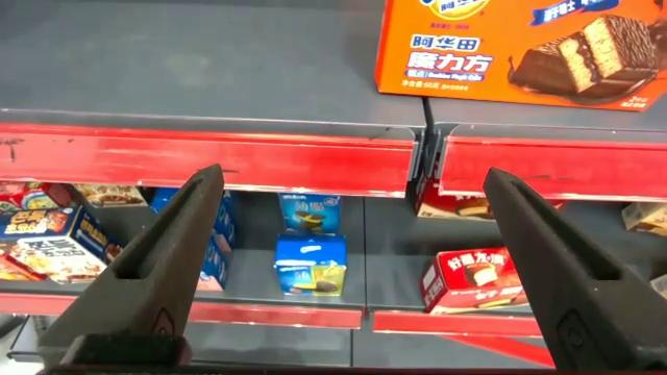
What's the spatial distance between the surface at (610,344) and the surface at (491,34)? I need it in centimetres. -> 17.1 cm
Which one is farther, camera-wise: the surface at (105,290) or the surface at (491,34)? -> The surface at (491,34)
What depth would a depth sensor at the camera report for the surface at (610,344)? I need it in centimetres. -> 6.9 cm
If you measured straight from the surface at (339,93) to the surface at (337,252) with a ruler, what would you get? I need it in centimetres. -> 29.2 cm
From the camera's point of view, is the surface at (337,252) or the surface at (339,93) farther away? -> The surface at (337,252)
What distance separates the surface at (444,306) from the camera? I need it in centimetres. -> 52.0 cm
